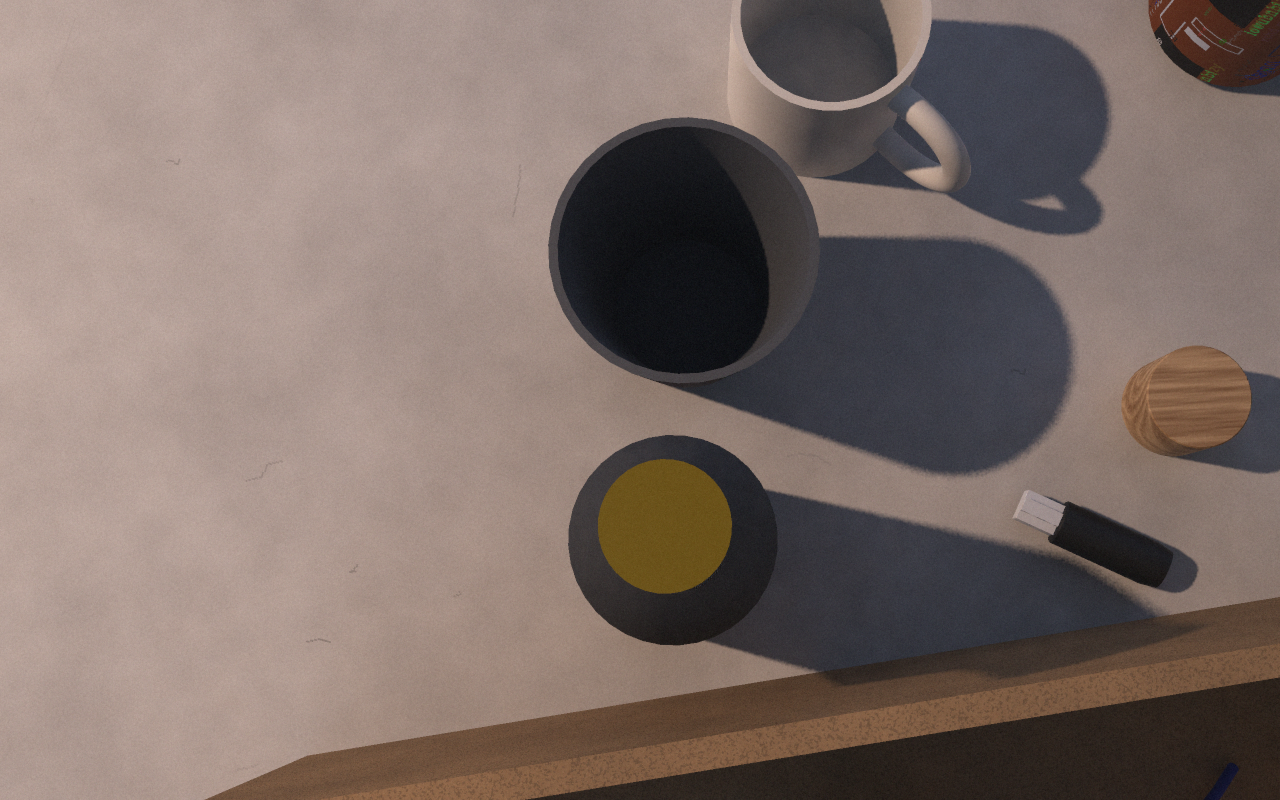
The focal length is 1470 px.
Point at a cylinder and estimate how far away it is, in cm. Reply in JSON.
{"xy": [1187, 401], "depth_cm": 52.4}
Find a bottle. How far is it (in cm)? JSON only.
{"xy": [672, 540], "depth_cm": 32.8}
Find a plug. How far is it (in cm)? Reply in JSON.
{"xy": [1096, 538], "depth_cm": 53.7}
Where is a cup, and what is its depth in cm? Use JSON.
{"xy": [684, 250], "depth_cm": 56.8}
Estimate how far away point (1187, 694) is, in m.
0.540
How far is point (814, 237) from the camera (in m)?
0.463
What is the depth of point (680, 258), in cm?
56.8
